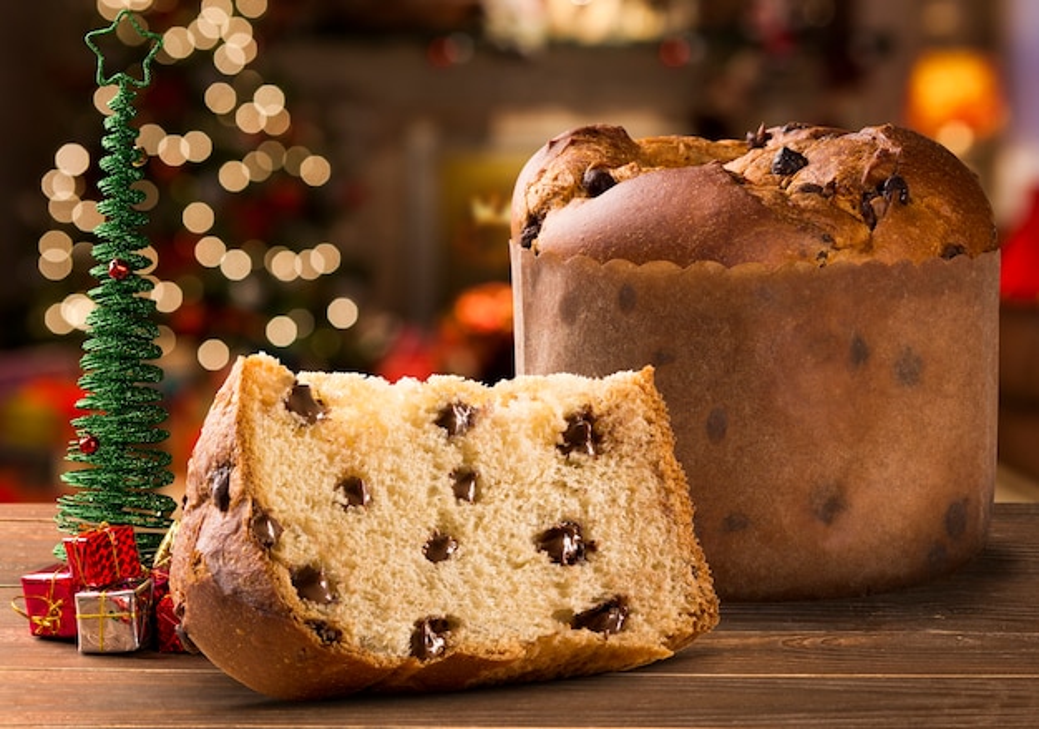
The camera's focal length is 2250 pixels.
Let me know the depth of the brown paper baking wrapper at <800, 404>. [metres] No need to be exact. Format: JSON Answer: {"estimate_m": 0.79}
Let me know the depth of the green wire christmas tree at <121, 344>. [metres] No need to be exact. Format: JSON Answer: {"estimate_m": 0.79}
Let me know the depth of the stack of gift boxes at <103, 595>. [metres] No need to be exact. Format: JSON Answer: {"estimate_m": 0.74}
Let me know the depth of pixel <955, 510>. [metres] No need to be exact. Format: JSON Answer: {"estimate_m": 0.84}
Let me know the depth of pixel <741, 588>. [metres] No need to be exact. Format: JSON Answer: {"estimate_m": 0.81}
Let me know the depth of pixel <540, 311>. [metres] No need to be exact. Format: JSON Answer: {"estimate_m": 0.83}
